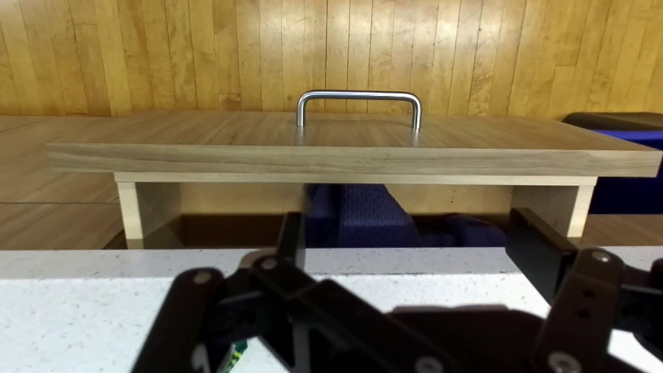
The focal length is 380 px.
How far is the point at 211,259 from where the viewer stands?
26.0 centimetres

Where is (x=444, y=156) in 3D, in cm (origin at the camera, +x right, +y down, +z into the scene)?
(7.9, -2.2, 27.3)

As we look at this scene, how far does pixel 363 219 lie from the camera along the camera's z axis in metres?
0.345

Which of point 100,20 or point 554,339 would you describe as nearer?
point 554,339

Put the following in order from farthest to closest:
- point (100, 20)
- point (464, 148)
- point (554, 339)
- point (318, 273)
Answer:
point (100, 20) → point (464, 148) → point (318, 273) → point (554, 339)

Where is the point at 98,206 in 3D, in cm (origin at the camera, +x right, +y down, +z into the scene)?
(-25.6, 2.2, 41.3)

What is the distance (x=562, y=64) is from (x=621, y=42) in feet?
0.546

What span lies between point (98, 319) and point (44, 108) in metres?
1.048

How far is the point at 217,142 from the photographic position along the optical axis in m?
0.268

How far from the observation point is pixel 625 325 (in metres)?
0.115

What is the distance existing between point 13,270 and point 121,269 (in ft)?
0.218

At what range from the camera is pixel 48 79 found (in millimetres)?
1004

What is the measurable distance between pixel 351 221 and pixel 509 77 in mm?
936

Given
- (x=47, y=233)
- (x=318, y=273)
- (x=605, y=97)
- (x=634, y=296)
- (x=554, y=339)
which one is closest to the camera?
(x=554, y=339)

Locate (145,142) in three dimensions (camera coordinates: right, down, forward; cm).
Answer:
(-12.9, -3.0, 26.2)

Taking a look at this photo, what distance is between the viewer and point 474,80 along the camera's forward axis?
1.070 meters

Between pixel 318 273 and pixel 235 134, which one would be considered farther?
pixel 235 134

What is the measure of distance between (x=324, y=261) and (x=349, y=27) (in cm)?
88.8

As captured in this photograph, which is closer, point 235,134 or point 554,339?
point 554,339

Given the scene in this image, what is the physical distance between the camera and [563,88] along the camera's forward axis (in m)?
1.088

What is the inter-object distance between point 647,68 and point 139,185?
1.346m

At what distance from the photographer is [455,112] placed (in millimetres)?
1100

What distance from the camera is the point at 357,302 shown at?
9.2 centimetres
